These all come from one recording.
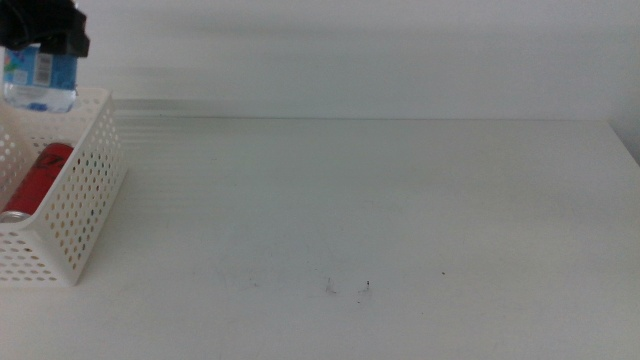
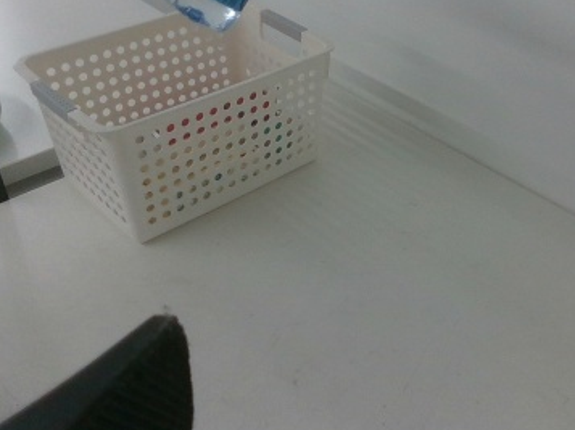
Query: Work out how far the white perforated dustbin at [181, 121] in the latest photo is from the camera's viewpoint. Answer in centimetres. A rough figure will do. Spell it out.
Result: sixty-six centimetres
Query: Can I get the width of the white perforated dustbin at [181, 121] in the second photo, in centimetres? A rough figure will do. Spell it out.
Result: twenty-nine centimetres
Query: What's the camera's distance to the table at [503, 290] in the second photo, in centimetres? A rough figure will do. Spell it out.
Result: sixty-eight centimetres
